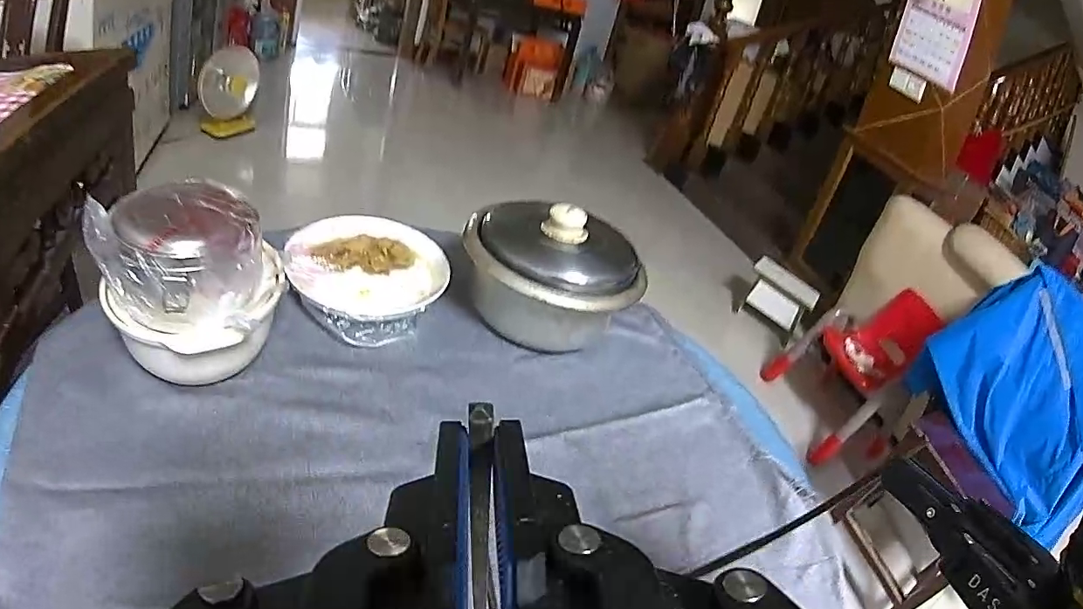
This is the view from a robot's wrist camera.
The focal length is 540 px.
Operator: On a centred gripper, which side is a bumper pad against the plastic-wrapped cover near 177,253 least needed, left or right?
Robot: right
Operator: Is the white bowl near 182,356 closer to the image's right edge than to its left edge?
Robot: no
Operator: To slip past the plastic-wrapped cover near 177,253 without contact, should the gripper travel along the left or right part of the frame?
Robot: right
